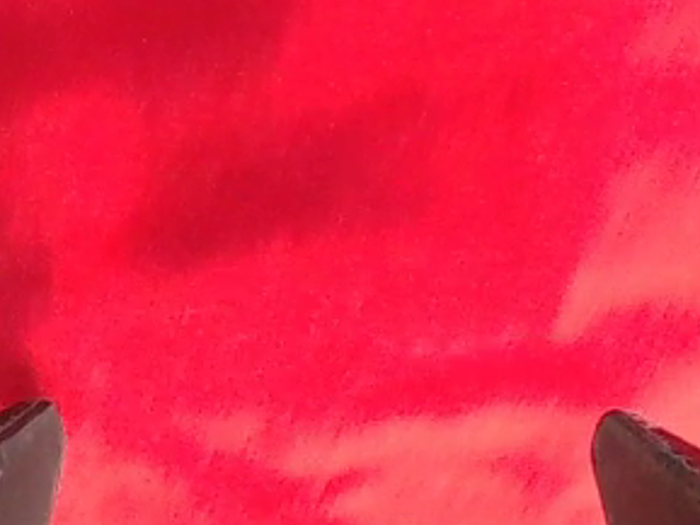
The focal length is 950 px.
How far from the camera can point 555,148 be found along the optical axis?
0.483 ft

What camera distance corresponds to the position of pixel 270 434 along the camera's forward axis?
0.17 m

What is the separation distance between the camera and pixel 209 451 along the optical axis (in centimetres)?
16.4

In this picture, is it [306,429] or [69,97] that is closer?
[69,97]

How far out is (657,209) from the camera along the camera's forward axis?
0.517 feet

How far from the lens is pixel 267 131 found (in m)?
0.14

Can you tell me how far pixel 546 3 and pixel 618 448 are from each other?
6.5 centimetres

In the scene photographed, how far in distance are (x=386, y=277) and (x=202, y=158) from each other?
3.6 centimetres

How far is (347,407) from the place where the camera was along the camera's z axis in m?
0.17

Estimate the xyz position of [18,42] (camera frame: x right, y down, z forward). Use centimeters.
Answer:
(-4.3, -2.9, 12.3)

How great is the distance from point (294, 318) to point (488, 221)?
3.5cm

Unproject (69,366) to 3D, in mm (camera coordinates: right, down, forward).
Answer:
(-45, 17, 149)

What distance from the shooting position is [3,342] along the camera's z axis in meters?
0.14

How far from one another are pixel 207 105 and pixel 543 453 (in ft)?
0.31

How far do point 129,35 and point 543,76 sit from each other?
0.06 metres

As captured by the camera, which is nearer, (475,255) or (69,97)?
(69,97)

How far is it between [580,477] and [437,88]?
90 mm

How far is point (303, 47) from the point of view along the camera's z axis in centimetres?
13.2

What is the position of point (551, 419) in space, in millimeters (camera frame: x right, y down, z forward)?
(38, 30, 176)

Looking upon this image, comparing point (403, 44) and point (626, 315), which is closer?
point (403, 44)

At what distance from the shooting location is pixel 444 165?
0.14 meters
